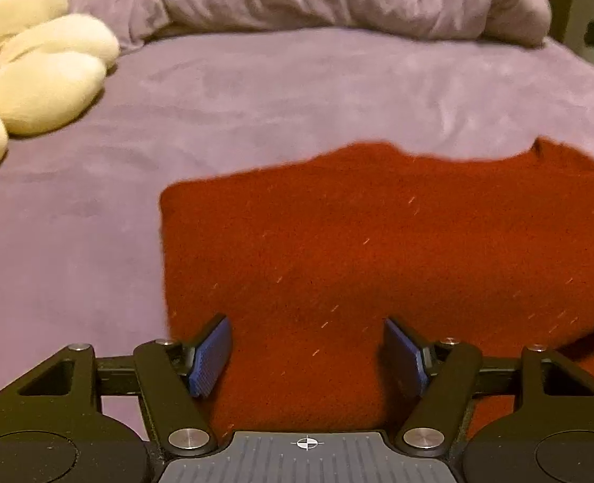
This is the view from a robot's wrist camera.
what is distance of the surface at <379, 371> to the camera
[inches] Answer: 6.0in
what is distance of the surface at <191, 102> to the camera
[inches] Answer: 16.9in
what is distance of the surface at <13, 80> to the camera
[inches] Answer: 15.0in
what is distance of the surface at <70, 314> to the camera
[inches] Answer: 8.3in
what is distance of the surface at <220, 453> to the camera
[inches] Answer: 2.3in
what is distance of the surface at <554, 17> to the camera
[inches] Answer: 89.2in
